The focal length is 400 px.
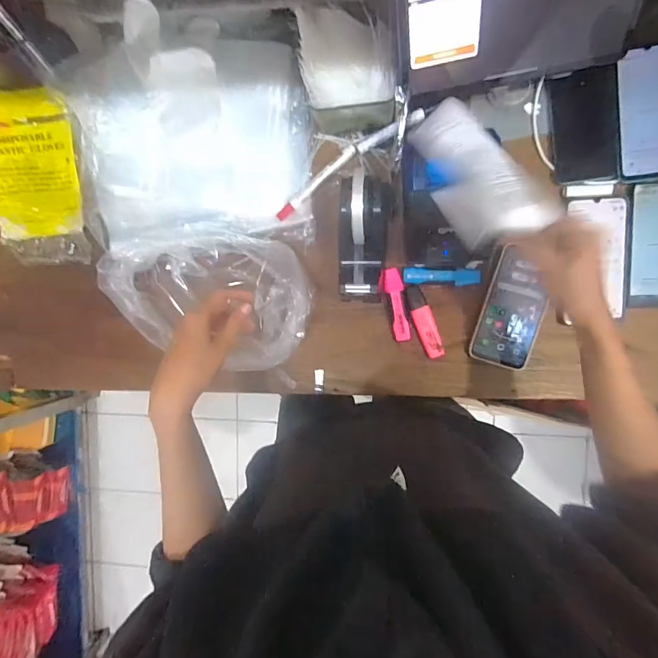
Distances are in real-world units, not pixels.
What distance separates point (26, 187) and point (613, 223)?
841 millimetres

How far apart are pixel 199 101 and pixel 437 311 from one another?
448 mm

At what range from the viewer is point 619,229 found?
518 mm

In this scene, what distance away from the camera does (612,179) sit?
0.515 meters

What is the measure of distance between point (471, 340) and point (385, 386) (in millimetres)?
140

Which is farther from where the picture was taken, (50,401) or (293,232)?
(50,401)

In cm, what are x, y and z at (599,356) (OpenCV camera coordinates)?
(26.3, 2.7, 38.5)

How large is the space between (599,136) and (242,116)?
482 mm

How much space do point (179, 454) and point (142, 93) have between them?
0.502m

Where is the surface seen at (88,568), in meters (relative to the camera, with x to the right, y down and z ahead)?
(-0.958, 0.955, 1.577)

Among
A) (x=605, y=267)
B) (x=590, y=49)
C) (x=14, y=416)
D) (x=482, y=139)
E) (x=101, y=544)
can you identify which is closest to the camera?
(x=482, y=139)

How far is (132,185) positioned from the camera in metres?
0.581

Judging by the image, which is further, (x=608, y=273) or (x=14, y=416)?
(x=14, y=416)

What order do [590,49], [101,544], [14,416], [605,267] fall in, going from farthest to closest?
[101,544], [14,416], [605,267], [590,49]

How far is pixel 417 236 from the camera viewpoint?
0.536 m

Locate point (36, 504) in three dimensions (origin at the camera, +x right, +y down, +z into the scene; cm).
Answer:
(-96.2, 57.6, 130.0)

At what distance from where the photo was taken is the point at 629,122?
51.1 centimetres

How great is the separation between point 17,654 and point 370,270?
1700 mm

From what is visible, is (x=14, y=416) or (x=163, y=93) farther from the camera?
(x=14, y=416)

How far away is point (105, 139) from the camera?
0.569m

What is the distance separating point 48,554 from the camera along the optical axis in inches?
58.59

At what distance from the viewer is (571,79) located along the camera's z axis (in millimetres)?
514

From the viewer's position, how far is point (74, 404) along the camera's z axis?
1.427m
